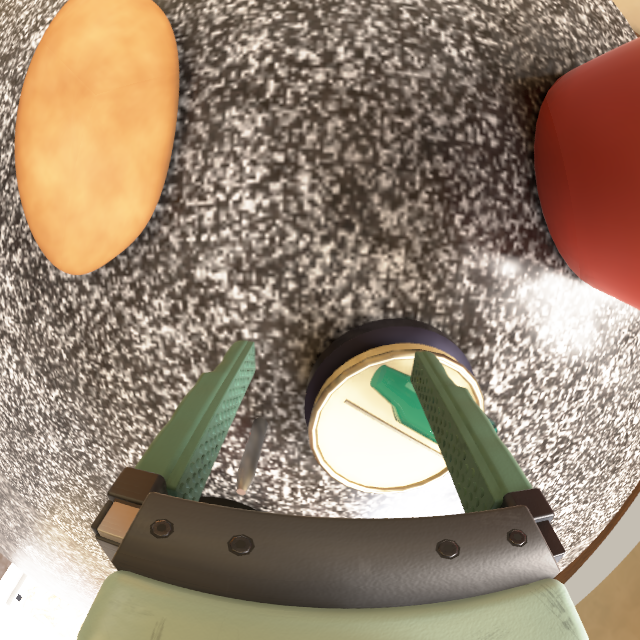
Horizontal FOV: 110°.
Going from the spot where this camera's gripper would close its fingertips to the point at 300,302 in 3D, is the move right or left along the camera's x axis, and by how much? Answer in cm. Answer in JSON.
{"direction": "left", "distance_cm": 2.0}

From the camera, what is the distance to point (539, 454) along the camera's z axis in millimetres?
269

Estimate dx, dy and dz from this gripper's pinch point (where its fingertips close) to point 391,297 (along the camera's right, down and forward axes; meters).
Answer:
(0.041, -0.036, 0.054)

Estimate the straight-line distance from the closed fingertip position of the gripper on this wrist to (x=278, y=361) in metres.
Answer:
0.081

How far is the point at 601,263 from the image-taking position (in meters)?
0.150

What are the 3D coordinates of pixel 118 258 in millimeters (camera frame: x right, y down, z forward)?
(-150, -46, 214)

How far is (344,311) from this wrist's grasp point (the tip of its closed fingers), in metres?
0.064

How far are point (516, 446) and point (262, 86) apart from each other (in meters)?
0.363

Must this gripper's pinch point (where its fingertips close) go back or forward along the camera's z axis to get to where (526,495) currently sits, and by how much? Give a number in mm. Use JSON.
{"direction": "back", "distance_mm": 100}

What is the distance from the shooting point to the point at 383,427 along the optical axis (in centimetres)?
20.3

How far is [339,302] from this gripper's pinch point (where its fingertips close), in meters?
0.065

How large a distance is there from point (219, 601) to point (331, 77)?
0.792ft

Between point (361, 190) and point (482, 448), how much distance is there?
0.165m

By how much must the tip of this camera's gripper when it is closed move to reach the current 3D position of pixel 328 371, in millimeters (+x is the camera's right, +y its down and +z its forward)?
(-2, 13, 49)

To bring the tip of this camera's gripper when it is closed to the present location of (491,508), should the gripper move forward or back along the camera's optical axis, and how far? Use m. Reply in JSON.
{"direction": "back", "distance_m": 0.097}

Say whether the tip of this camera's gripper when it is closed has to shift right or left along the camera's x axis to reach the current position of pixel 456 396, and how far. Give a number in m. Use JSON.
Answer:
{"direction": "right", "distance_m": 0.046}

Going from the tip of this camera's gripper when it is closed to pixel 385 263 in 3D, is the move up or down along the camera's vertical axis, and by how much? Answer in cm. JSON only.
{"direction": "up", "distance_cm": 5.8}

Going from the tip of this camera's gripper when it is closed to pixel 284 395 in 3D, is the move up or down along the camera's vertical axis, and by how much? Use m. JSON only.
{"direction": "down", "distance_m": 0.036}

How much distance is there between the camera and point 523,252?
0.678 ft

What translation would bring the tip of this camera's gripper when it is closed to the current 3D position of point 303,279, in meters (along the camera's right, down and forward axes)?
(-0.018, -0.048, 0.051)
